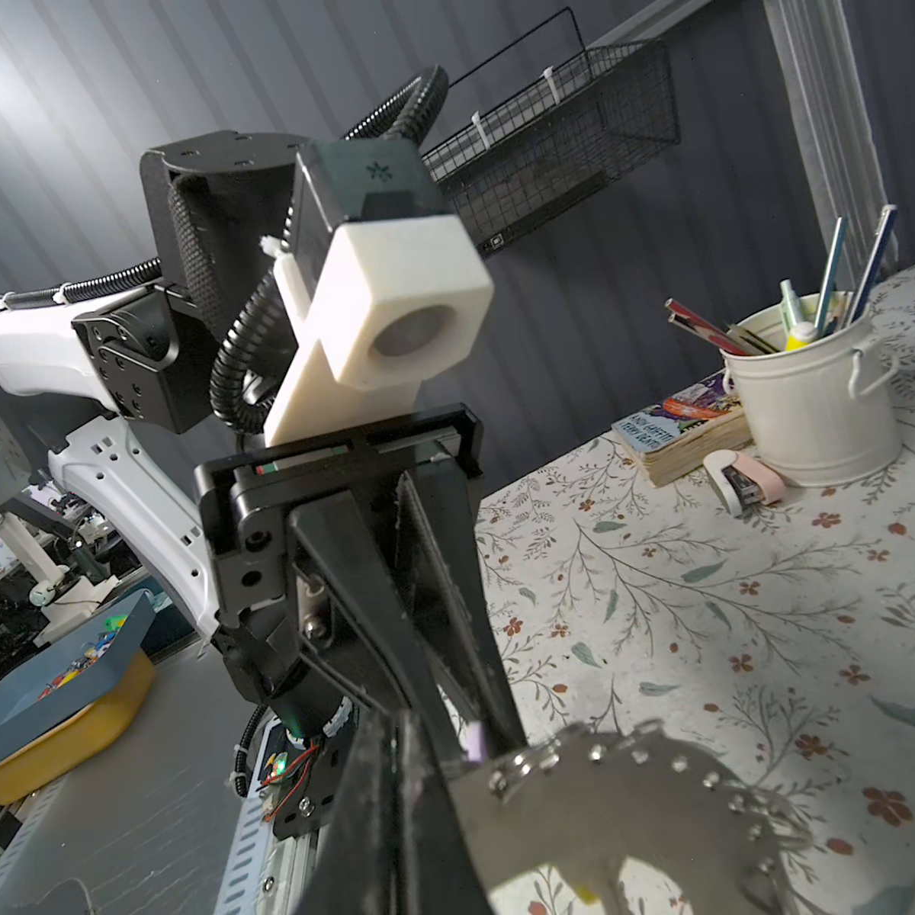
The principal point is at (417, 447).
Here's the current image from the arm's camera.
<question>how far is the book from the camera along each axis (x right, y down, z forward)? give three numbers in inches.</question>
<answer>(11.7, -0.8, 20.1)</answer>
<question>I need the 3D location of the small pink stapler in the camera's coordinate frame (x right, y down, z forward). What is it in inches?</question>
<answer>(11.4, 1.2, 16.7)</answer>
